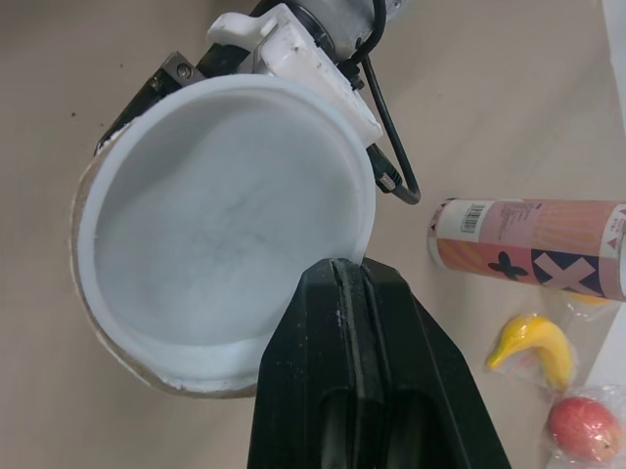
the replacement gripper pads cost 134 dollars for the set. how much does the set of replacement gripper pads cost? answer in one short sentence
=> the set costs 134 dollars.
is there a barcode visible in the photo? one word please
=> yes
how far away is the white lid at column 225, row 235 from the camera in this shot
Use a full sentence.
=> The white lid at column 225, row 235 appears at a camera distance of 103 mm.
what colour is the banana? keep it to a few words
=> bright yellow
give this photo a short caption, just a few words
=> robot grippers around a round white object
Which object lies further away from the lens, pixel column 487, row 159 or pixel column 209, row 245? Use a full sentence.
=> Of the two, pixel column 487, row 159 and pixel column 209, row 245, the farther is pixel column 487, row 159.
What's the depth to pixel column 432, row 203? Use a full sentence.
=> Pixel column 432, row 203 has a depth from the camera of 338 mm.
